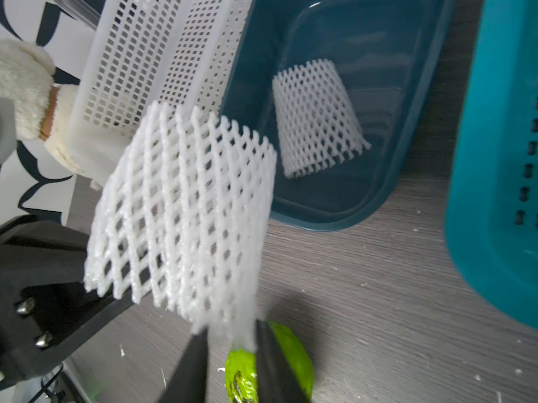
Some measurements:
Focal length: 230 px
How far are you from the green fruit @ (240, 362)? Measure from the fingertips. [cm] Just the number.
10.8
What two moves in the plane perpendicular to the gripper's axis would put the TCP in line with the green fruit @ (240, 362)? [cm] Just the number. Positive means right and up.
(0.2, -9.8)
